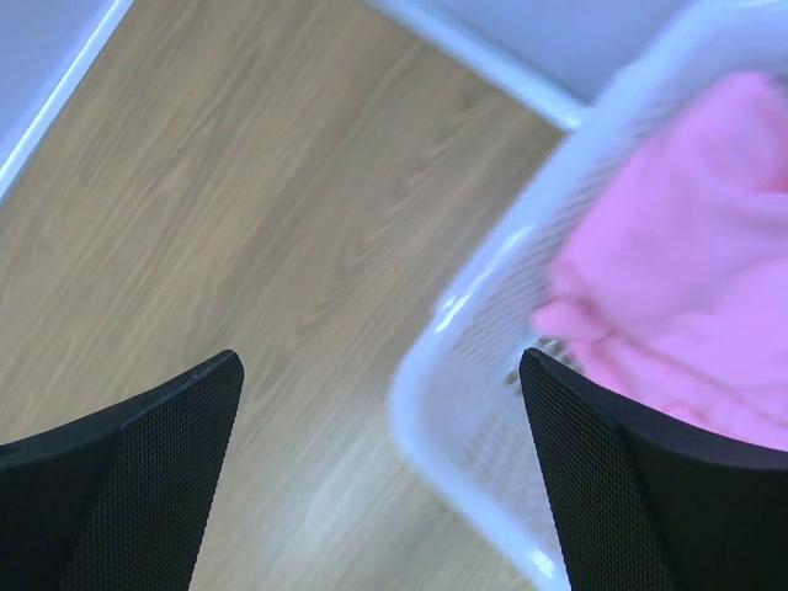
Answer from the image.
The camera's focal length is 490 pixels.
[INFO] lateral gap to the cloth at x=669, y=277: right 143 millimetres
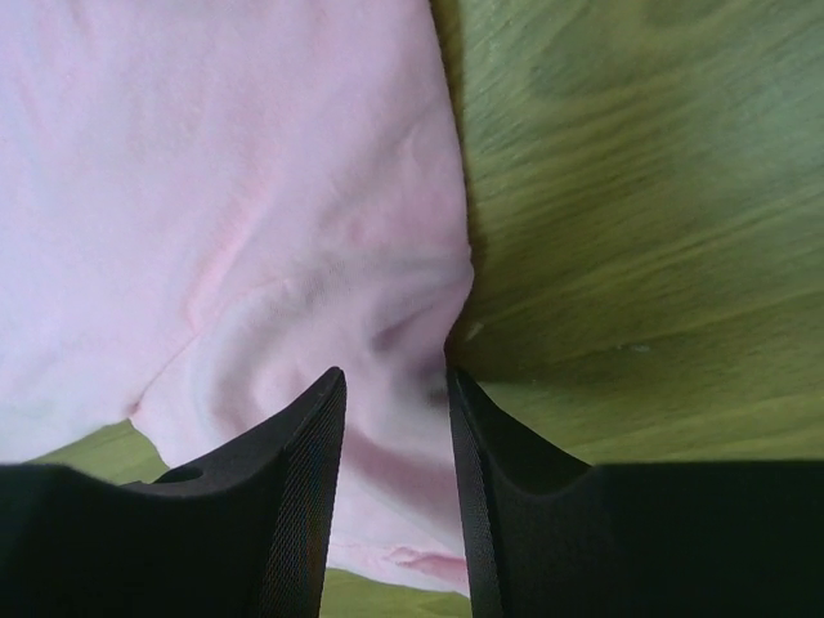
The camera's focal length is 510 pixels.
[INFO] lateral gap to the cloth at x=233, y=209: left 48 millimetres
